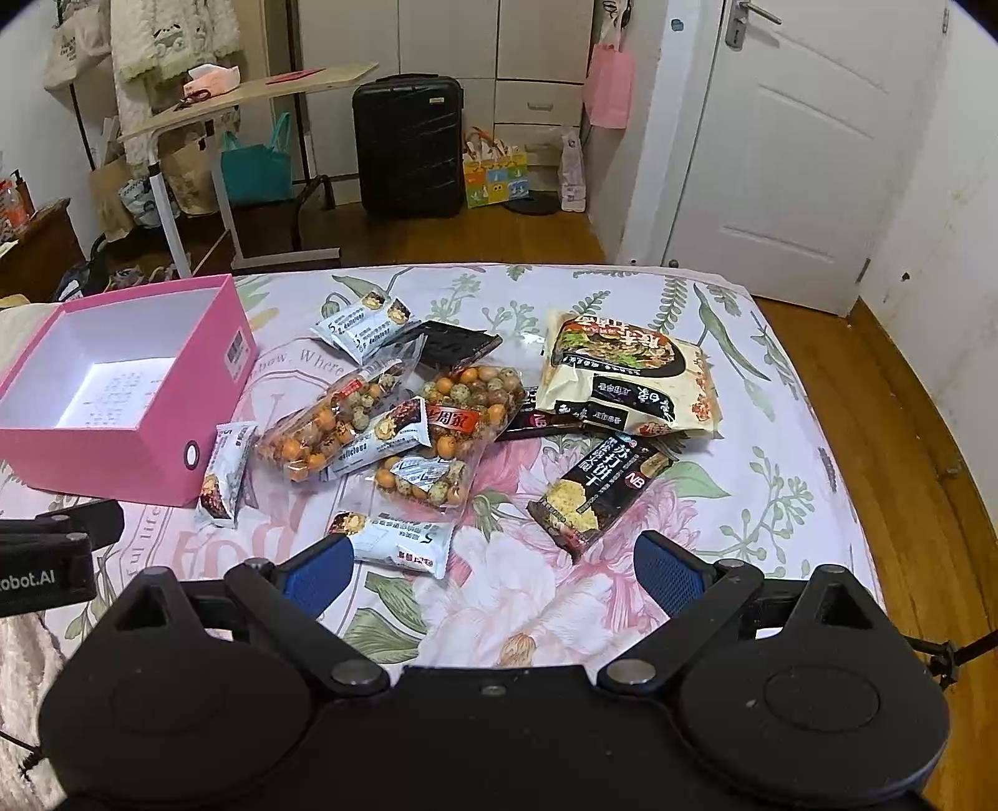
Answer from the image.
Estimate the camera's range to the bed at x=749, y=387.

around 440 mm

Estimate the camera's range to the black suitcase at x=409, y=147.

around 1336 mm

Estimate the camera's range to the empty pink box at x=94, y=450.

around 283 mm

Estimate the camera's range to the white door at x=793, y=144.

around 943 mm

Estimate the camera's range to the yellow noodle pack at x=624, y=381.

around 368 mm

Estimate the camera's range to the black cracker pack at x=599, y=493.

around 354 mm

